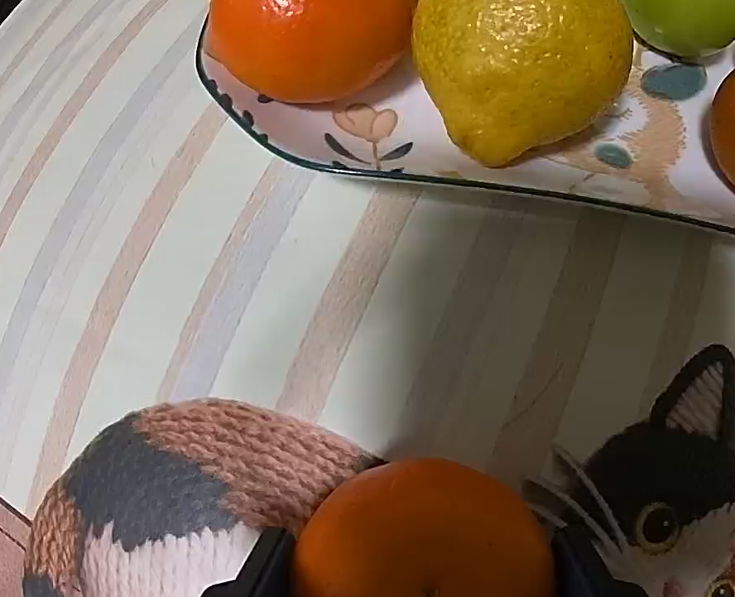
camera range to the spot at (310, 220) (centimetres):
16.0
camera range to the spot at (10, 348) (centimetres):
16.0
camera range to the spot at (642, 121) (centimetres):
15.4
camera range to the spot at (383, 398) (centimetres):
14.1
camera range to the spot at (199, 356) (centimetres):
15.0
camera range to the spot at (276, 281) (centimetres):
15.5
